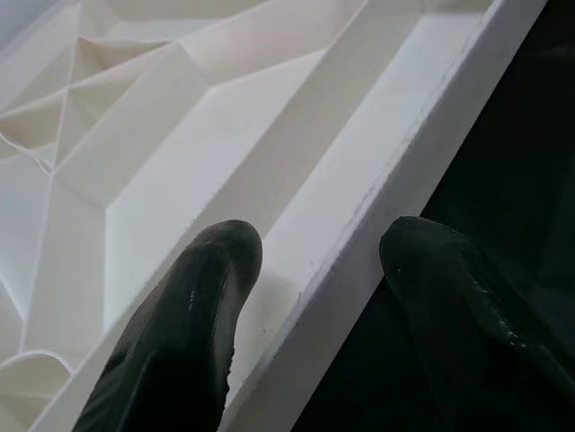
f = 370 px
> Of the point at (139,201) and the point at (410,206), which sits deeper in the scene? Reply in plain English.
The point at (139,201), I'd say.
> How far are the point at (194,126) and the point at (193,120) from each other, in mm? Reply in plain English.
5 mm
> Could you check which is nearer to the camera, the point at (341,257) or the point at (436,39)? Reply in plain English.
The closer one is the point at (341,257).
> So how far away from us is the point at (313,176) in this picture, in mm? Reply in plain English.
Looks like 148 mm.
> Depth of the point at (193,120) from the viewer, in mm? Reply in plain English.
It's roughly 204 mm from the lens.
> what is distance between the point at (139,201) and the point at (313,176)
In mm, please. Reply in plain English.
I'd say 97 mm.
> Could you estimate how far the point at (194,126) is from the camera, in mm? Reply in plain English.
Roughly 201 mm.
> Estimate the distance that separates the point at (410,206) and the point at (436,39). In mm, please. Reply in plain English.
Around 87 mm, point to point.
